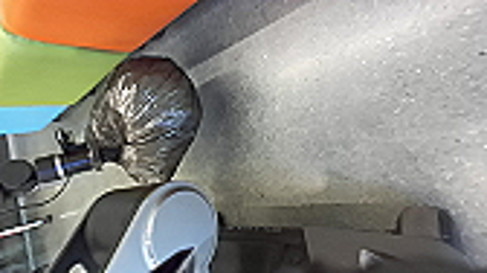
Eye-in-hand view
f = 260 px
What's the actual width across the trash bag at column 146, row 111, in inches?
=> about 9.1 in
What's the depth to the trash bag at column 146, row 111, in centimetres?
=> about 58.3 cm
